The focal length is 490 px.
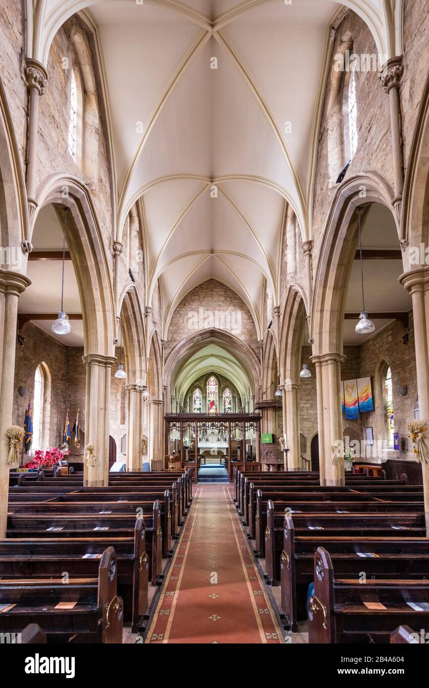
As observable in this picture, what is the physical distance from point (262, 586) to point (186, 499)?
25.4ft

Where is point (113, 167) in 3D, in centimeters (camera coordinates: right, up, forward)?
(-262, 461, 1272)

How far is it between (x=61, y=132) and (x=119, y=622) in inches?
322

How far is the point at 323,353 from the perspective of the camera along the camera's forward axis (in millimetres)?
12359

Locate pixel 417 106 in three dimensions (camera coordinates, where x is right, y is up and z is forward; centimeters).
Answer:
(271, 317, 652)

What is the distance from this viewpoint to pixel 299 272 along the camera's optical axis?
14719 mm

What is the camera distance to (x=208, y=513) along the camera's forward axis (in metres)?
13.3

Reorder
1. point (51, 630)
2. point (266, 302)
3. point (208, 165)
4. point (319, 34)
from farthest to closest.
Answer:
point (266, 302) → point (208, 165) → point (319, 34) → point (51, 630)

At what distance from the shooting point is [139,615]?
5.15 m

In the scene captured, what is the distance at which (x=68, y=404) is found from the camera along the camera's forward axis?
23.6 metres

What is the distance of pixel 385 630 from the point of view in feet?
11.7

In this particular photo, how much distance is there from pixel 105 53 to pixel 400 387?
1425 cm

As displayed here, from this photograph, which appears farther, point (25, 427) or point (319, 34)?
point (25, 427)

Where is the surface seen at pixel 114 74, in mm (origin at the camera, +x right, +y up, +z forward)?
(-2359, 6332, 11500)

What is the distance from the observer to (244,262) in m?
22.4

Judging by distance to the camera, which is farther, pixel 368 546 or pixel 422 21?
pixel 422 21

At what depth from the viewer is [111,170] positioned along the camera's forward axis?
12688 mm

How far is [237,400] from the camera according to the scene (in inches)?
1793

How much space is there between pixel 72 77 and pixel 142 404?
11063mm

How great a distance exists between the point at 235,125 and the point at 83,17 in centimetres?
507

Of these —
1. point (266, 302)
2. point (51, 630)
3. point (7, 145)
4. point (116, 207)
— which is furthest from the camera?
point (266, 302)

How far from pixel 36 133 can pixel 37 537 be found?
556 cm

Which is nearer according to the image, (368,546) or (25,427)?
(368,546)
